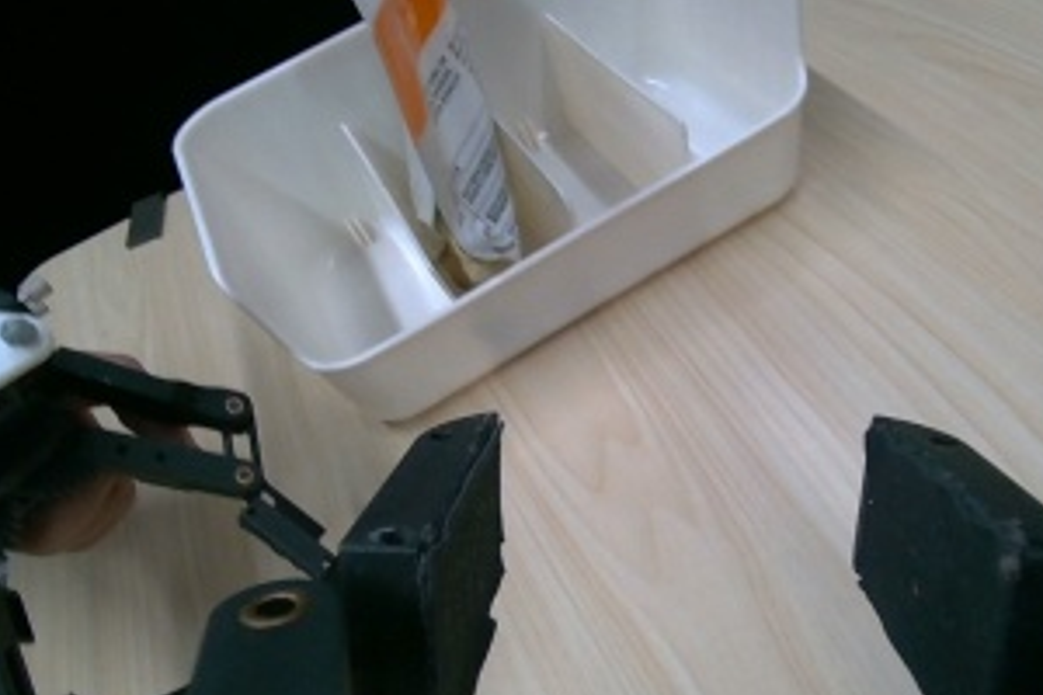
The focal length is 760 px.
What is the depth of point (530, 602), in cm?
25.7
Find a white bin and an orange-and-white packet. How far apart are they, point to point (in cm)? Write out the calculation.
White bin: pixel (641, 105), depth ≈ 30.2 cm
Orange-and-white packet: pixel (457, 168), depth ≈ 28.0 cm
Difference in the image plane ≈ 7.6 cm
Depth difference = 30.2 - 28.0 = 2.2 cm
Straight-line distance = √(difference in the image plane² + depth difference²) = √(7.6² + 2.2²) = 7.9 cm
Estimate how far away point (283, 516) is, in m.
0.23
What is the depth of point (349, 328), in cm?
35.3
